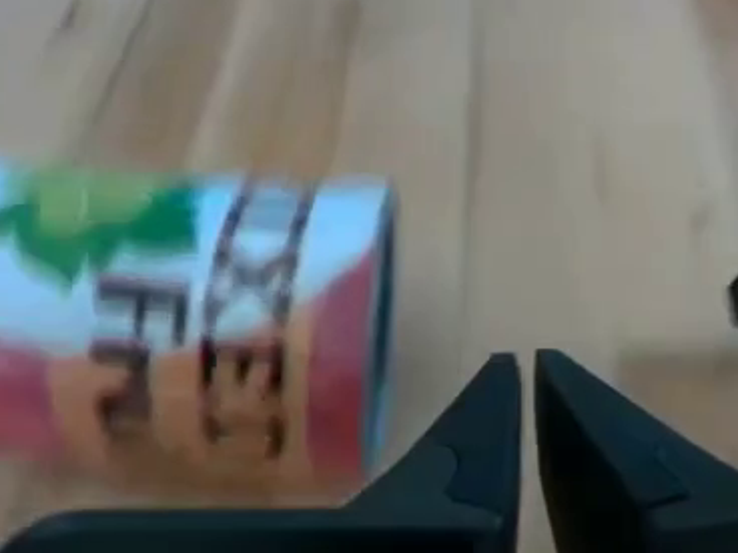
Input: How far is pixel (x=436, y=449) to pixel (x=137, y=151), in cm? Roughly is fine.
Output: 18 centimeters.
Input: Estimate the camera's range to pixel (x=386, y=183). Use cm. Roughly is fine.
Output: 21 centimeters.
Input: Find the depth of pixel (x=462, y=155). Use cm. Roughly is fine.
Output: 21 centimeters.
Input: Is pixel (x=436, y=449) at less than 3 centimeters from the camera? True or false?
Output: False.
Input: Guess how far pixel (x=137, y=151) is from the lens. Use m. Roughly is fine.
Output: 0.22 meters.
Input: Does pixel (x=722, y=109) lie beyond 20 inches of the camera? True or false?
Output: False.
